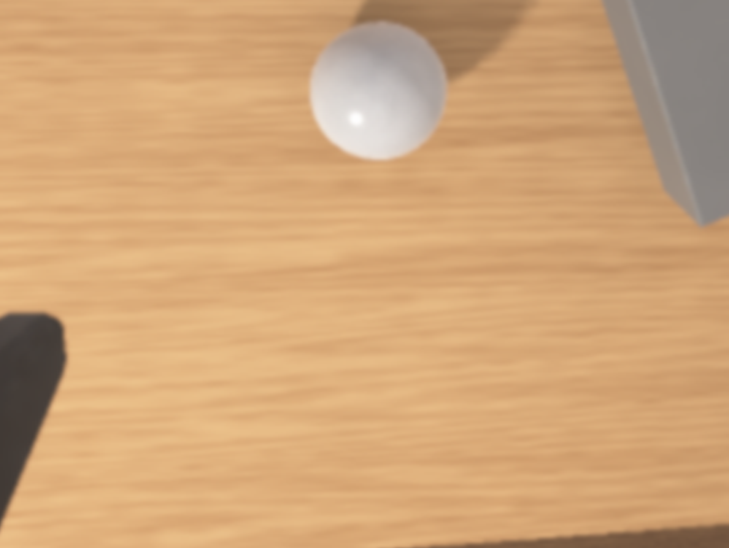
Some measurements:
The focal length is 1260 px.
Guess how far the ball at (379,90) is from the lens. Use cm.
37.0 cm

Determine whether the spot at (560,500) or the spot at (411,49) is closer to the camera.
the spot at (411,49)

Would you say the spot at (463,468) sits under 100 cm away from the camera? Reply YES or NO.
YES

Distance from camera: which is greater, the box at (724,44) or the spot at (724,468)?
the spot at (724,468)

